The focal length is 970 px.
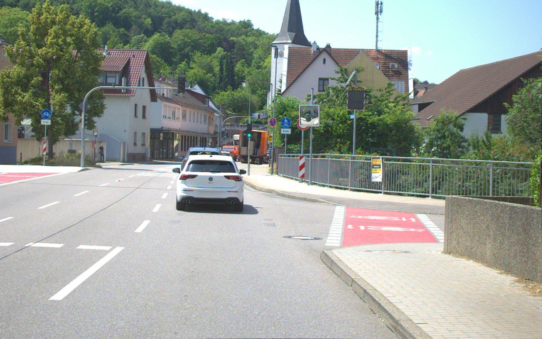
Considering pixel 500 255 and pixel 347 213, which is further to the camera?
pixel 347 213

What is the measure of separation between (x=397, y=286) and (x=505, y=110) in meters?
62.2

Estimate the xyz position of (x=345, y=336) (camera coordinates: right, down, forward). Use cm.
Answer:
(65, 144, 821)

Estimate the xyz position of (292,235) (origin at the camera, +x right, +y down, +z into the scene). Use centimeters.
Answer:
(46, 137, 1929)

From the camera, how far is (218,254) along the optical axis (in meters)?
14.8

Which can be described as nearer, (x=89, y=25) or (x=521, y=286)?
(x=521, y=286)

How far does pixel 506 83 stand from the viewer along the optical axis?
2862 inches

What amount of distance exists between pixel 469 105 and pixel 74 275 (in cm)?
6426

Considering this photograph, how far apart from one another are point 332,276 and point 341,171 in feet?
80.0

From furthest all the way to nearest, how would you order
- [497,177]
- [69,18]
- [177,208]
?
1. [69,18]
2. [497,177]
3. [177,208]

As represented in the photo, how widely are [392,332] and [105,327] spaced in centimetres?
251

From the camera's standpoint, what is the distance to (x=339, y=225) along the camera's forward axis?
22245mm

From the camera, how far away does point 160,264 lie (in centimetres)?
1317

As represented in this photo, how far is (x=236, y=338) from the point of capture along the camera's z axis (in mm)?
8207

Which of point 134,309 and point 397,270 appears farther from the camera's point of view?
point 397,270

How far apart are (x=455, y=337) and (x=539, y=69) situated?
66.3 meters

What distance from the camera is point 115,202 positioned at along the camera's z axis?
27.1 metres

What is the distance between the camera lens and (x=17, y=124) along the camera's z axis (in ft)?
238

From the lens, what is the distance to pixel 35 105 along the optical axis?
62.2 metres

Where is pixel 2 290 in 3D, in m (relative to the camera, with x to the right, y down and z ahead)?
(-2.80, 1.30, 10.17)

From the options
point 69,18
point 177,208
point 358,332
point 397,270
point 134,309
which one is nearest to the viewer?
point 358,332

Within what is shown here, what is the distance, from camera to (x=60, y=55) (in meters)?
64.9

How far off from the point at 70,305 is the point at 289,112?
54.3 meters
